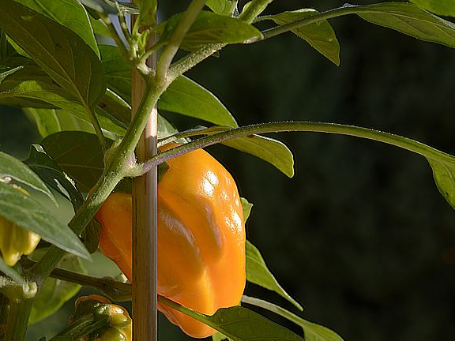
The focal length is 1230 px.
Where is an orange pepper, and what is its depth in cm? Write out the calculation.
Location: (188, 237)
Edge pixels: (167, 146), (208, 335)
Size in the image = sqrt((208 - 167)**2 + (335 - 146)**2) = 193 px
Physical size ~ 5.5 cm
Distance = focal length * physical size / size in the image = 1230 * 5.5 / 193 = 35.1 cm
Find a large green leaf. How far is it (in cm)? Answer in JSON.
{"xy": [429, 33], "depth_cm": 33.0}
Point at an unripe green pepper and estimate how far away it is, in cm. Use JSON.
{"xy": [110, 333], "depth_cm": 33.4}
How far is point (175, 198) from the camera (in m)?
0.345
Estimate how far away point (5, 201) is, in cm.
25.7
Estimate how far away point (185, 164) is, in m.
0.348
